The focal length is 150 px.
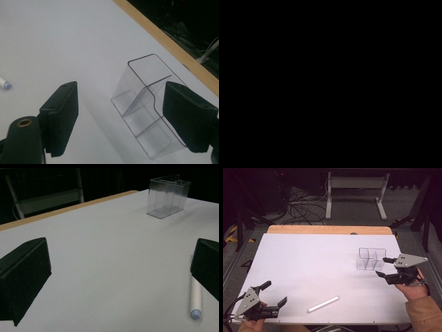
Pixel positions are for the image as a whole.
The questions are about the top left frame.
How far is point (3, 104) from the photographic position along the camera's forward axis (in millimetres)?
227

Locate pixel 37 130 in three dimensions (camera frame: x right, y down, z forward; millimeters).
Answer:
(-28, 19, 57)

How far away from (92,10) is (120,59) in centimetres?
21.9

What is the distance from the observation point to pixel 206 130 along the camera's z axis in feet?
0.25

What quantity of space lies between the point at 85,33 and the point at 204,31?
1692mm

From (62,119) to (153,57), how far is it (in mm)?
190

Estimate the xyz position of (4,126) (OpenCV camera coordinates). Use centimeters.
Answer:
(-15.2, 6.5, 20.9)

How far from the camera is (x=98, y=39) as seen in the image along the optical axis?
0.39m

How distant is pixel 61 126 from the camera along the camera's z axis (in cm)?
6.6

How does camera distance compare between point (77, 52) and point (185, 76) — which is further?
point (185, 76)

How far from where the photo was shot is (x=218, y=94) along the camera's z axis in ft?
1.26

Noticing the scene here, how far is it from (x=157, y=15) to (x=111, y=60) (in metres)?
1.61

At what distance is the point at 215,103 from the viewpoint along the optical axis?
34.6 cm

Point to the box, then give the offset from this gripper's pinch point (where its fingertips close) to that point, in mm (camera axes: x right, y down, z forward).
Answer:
(145, 113), offset (45, 38, 100)

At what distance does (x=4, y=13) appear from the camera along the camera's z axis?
0.36m

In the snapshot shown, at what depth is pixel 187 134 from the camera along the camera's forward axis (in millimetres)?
84

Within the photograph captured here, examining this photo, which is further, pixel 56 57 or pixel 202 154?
pixel 56 57

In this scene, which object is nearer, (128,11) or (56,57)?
(56,57)
